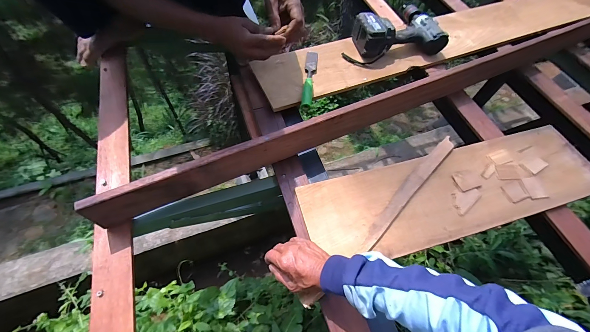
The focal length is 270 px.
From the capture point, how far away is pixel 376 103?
0.591 metres

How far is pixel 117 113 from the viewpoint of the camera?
670mm

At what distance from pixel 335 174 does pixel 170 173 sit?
8.025ft

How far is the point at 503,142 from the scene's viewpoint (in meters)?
0.664

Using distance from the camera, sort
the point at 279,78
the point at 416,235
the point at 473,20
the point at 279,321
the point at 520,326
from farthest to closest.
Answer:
the point at 473,20, the point at 279,321, the point at 279,78, the point at 416,235, the point at 520,326

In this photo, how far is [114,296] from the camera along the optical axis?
456 mm

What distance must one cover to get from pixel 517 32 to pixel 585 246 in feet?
2.484

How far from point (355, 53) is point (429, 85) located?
0.831ft

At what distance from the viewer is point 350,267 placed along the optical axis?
1.251 ft

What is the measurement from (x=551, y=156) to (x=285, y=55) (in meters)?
0.728

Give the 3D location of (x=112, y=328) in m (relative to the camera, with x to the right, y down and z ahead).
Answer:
(-0.293, 0.261, 0.431)

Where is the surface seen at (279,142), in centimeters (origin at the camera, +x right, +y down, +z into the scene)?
(-3.1, -4.8, 55.0)

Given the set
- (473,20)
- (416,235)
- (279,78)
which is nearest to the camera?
(416,235)

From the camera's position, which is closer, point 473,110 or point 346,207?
point 346,207

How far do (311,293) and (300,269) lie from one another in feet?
0.237

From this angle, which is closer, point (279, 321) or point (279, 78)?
point (279, 78)

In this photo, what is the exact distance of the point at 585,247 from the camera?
544mm

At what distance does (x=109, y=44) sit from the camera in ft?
2.441

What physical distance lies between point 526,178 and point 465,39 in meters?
0.517

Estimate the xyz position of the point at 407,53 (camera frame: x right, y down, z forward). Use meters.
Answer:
(0.351, -0.351, 0.838)

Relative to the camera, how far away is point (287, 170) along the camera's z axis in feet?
1.967

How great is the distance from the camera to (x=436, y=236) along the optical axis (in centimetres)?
52.9

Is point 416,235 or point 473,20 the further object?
point 473,20
